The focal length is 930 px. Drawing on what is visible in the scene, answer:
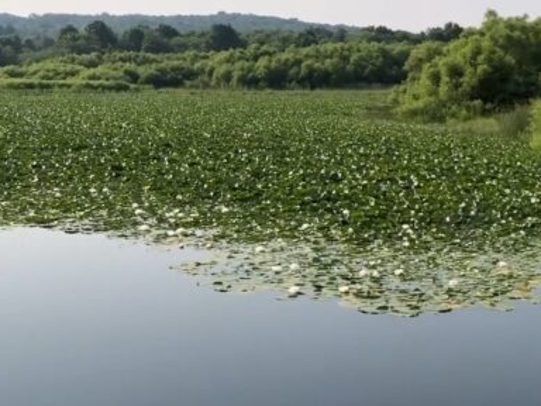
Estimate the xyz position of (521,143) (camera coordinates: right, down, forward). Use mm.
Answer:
(7002, -1679, 26169)

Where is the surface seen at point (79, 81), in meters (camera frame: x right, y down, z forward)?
(-15.75, -10.05, 75.80)

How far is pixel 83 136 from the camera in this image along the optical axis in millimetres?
25955

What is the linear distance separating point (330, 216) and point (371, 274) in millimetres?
3306

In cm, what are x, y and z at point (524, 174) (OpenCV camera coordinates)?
(486, -56, 1800)

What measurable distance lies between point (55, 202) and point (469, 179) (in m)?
7.39

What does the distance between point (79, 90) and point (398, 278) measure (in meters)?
62.3

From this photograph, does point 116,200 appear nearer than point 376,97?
Yes

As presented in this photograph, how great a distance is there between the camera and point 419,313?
9.43 metres

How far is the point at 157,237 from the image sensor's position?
42.0 feet

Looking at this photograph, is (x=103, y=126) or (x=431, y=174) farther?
(x=103, y=126)

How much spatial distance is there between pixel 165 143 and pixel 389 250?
13070 mm

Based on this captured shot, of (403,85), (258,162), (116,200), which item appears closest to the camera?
(116,200)

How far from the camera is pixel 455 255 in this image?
11.6 metres

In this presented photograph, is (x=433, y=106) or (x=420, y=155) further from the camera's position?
(x=433, y=106)

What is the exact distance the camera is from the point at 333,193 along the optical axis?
15.5 meters

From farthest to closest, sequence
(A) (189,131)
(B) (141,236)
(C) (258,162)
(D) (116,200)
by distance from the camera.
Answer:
(A) (189,131) > (C) (258,162) > (D) (116,200) > (B) (141,236)

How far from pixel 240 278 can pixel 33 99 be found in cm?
4531

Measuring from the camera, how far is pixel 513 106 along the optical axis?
3532 centimetres

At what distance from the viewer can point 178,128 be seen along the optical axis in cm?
2910

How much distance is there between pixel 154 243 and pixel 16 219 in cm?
270

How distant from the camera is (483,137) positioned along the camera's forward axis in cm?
2814

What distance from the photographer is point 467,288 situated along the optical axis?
10.2m
